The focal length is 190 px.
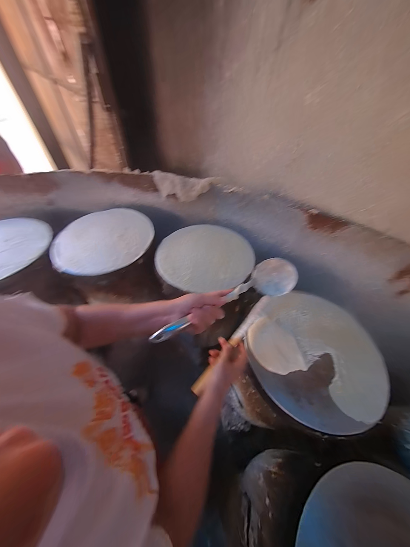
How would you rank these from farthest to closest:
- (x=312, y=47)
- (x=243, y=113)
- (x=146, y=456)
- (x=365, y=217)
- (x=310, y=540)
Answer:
(x=243, y=113)
(x=365, y=217)
(x=312, y=47)
(x=310, y=540)
(x=146, y=456)

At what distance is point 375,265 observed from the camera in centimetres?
71.6

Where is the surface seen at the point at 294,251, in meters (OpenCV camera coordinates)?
(0.414, -0.102, 0.869)

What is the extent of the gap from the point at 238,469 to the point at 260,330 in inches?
33.35

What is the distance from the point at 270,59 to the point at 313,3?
5.96 inches

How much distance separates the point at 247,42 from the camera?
0.655m

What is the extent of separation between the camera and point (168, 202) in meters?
0.931

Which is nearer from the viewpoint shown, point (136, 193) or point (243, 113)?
point (243, 113)

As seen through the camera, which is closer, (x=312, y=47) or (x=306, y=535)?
(x=306, y=535)

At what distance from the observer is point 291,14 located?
54.6cm

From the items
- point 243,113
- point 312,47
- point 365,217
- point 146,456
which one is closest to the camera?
point 146,456

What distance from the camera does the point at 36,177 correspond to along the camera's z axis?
0.849 m

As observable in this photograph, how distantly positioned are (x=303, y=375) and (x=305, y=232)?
1.852 feet

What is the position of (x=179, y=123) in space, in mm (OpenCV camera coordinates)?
(-146, -850, 1060)

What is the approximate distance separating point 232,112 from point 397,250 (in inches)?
33.43

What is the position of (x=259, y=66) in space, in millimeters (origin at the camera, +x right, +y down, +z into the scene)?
(195, -745, 674)

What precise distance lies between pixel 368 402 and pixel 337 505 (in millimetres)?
219

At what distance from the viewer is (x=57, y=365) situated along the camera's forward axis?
242 mm

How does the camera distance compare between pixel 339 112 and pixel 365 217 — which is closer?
pixel 339 112

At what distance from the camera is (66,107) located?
1156 millimetres

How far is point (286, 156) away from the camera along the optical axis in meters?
0.764

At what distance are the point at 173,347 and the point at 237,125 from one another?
1179mm

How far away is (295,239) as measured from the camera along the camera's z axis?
0.835 m
